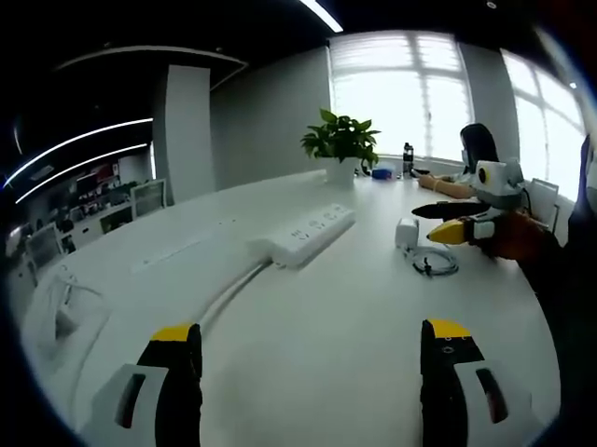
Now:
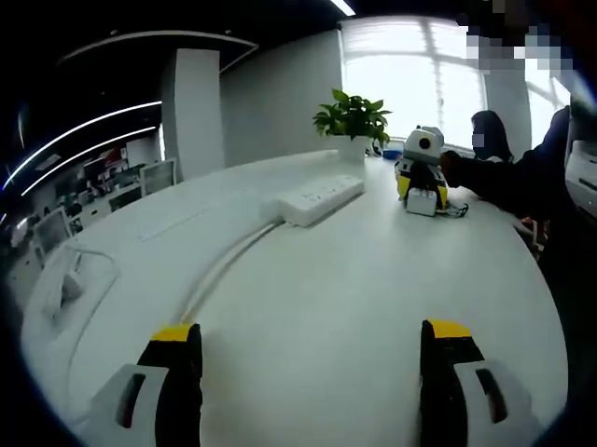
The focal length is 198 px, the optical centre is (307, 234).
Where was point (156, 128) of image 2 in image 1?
[147, 145]
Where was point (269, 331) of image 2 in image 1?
[263, 382]
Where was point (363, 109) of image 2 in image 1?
[351, 129]
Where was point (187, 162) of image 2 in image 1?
[177, 182]
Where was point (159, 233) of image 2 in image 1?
[149, 267]
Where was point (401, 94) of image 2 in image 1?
[389, 110]
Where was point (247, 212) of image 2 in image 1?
[236, 248]
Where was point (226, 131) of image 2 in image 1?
[216, 151]
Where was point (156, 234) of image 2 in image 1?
[146, 268]
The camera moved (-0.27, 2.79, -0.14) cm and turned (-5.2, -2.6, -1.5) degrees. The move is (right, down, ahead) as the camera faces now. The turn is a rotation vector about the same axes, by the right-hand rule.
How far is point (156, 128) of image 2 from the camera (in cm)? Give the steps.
Same point in image 1: (147, 145)
Lens distortion: too large to triangulate
Depth by eye ≈ 345.5 cm
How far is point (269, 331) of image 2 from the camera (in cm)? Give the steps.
Same point in image 1: (263, 382)
Lens distortion: too large to triangulate
Depth by eye ≈ 12.1 cm
